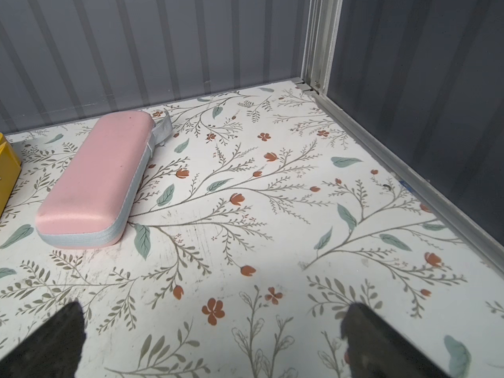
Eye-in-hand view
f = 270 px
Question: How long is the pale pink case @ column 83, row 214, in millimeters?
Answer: 170 millimeters

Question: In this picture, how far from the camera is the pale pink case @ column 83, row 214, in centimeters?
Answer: 22.3 centimeters

